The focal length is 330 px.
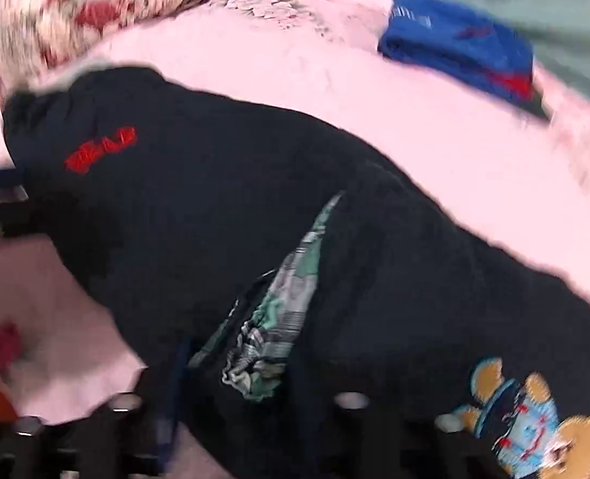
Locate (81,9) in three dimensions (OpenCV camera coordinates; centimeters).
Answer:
(-29.0, -35.0, 32.4)

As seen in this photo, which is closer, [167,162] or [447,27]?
[167,162]

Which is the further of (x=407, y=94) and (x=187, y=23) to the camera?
(x=187, y=23)

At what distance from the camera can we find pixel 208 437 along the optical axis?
0.10m

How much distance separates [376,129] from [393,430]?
0.25 metres

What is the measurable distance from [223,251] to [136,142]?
0.11m

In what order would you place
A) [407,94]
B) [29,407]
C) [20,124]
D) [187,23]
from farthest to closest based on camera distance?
[187,23] > [407,94] > [20,124] > [29,407]

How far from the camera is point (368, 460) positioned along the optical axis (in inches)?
2.17

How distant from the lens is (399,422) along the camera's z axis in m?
0.07

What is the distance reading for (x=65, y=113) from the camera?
196 mm

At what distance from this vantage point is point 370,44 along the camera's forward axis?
0.40m

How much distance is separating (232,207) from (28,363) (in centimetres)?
13.0

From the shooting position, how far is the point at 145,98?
8.70 inches

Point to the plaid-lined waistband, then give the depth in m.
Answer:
[272, 329], 0.112 m

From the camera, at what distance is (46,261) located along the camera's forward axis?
0.487 ft

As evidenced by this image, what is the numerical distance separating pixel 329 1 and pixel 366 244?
1.928ft

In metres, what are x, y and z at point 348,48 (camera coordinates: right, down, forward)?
(0.079, -0.251, 0.385)

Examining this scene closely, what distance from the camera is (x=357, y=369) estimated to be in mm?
107
